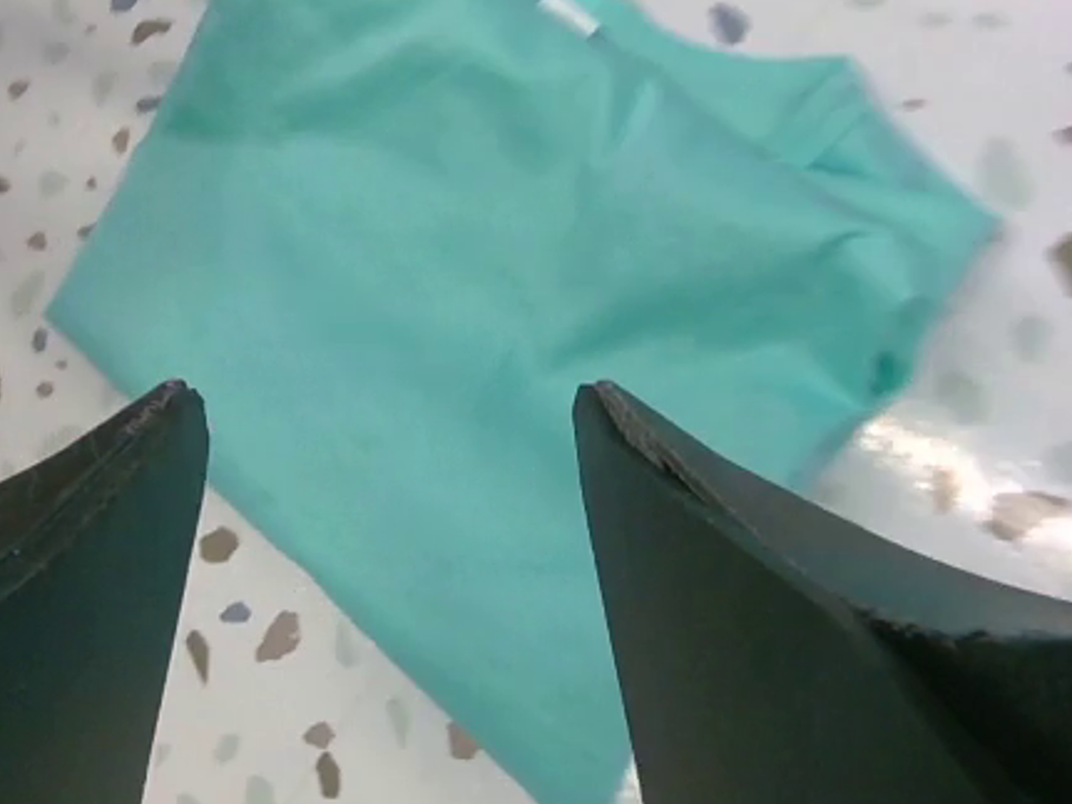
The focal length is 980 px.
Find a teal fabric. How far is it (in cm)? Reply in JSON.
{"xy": [416, 207], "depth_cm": 32.0}
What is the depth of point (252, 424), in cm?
31.4
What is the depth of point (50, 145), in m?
0.42
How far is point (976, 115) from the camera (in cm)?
28.6
